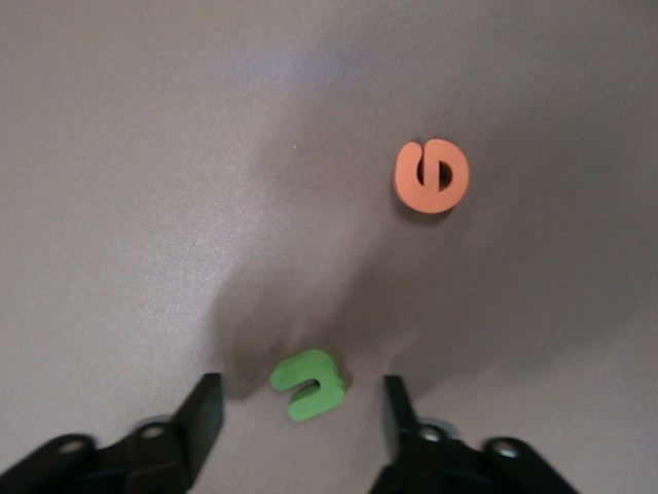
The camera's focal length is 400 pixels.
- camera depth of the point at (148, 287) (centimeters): 15.9
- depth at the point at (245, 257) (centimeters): 15.5
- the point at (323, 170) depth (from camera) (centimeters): 14.8
